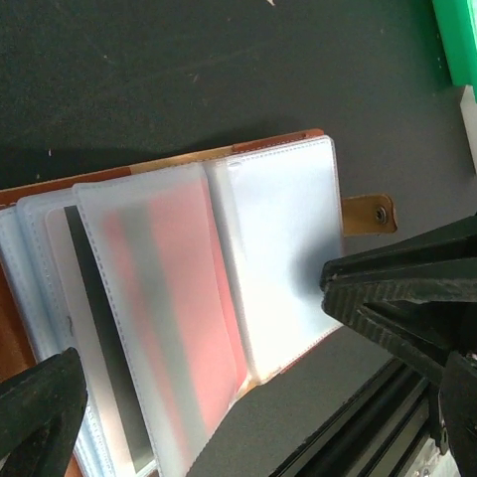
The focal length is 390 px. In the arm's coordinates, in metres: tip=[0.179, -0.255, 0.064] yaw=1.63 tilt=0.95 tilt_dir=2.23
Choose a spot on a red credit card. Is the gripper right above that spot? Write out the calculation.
Red credit card: pixel (181, 288)
Going straight down, the gripper lands at: (170, 350)
Error right in the picture ≈ 0.005 m
Error up in the picture ≈ 0.019 m
Picture right, in the arm's axes = (cos(yaw), sin(yaw)) = (cos(1.63), sin(1.63)) = (-0.059, 0.998)
Picture up, in the arm's axes = (-sin(yaw), cos(yaw)) = (-0.998, -0.059)
Move = error right × picture right + error up × picture up = 0.005 × (-0.059, 0.998) + 0.019 × (-0.998, -0.059) = (-0.019, 0.004) m
New position = tip + move = (0.179, -0.255) + (-0.019, 0.004) = (0.160, -0.251) m
Distance to move = √((-0.019)² + 0.004²) = 0.019 m
Lined up (within 0.02 m)? 0.019 < 0.02, so yes
